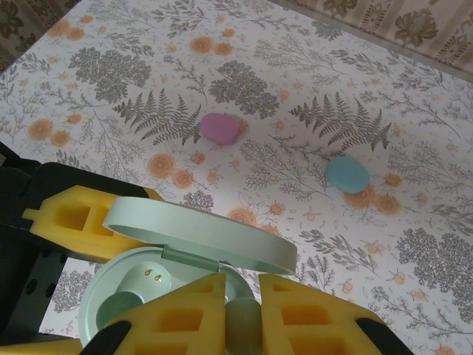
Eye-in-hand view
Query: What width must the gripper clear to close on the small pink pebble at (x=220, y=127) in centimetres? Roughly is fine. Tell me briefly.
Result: roughly 6 centimetres
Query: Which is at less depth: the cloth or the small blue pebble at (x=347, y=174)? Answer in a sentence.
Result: I'd say the small blue pebble.
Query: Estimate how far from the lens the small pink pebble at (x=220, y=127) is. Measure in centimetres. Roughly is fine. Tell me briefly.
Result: About 43 centimetres from the camera.
